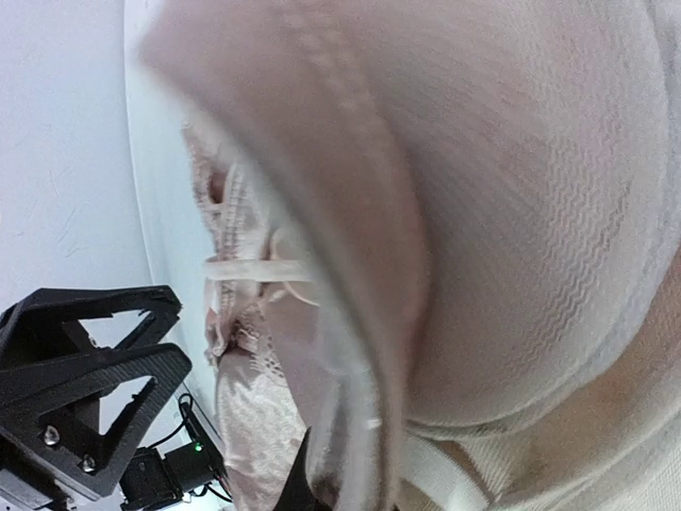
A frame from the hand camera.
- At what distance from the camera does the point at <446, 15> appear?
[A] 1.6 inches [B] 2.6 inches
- [B]
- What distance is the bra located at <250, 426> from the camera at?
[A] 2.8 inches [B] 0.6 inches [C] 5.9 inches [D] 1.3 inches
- [C]
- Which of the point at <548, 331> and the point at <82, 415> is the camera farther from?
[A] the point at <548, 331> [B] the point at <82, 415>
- [B]
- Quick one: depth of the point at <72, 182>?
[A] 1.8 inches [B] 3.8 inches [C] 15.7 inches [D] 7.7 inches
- [C]
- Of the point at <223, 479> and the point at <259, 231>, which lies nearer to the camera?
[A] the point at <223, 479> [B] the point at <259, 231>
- [B]
